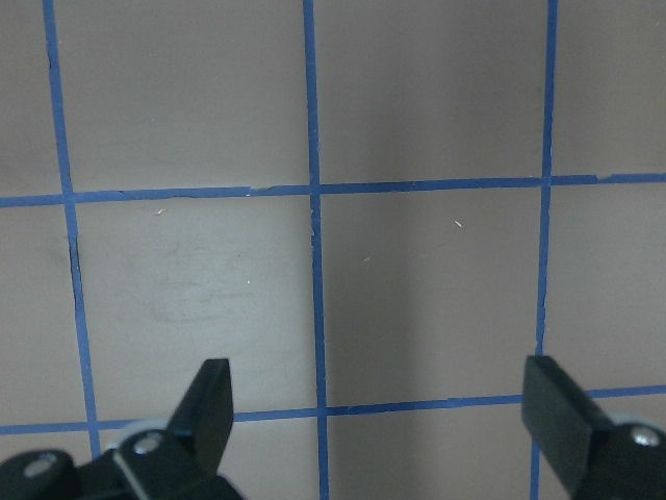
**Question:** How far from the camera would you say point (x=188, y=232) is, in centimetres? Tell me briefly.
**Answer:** From the viewpoint of this photo, point (x=188, y=232) is 48.8cm away.

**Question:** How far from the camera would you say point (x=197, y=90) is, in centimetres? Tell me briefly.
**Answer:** From the viewpoint of this photo, point (x=197, y=90) is 46.8cm away.

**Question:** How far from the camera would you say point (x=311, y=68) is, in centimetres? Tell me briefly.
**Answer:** From the viewpoint of this photo, point (x=311, y=68) is 47.3cm away.

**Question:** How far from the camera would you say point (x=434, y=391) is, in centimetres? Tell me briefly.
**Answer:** From the viewpoint of this photo, point (x=434, y=391) is 53.2cm away.

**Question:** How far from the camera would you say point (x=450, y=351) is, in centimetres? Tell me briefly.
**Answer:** From the viewpoint of this photo, point (x=450, y=351) is 52.6cm away.

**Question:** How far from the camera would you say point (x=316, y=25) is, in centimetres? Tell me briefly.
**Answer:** From the viewpoint of this photo, point (x=316, y=25) is 46.7cm away.

